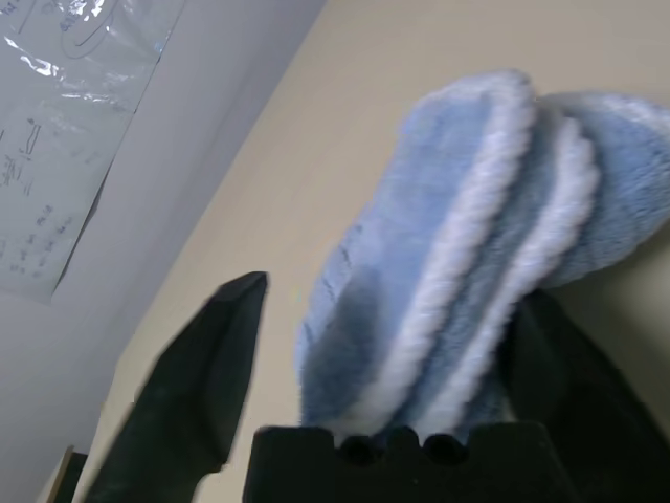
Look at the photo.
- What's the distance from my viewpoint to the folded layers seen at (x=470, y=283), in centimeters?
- 10.5 centimetres.
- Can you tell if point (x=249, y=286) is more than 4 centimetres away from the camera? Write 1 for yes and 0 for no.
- 1
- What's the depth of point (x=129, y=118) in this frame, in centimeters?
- Somewhere near 78.9 centimetres.
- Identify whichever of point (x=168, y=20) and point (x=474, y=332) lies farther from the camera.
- I think point (x=168, y=20).
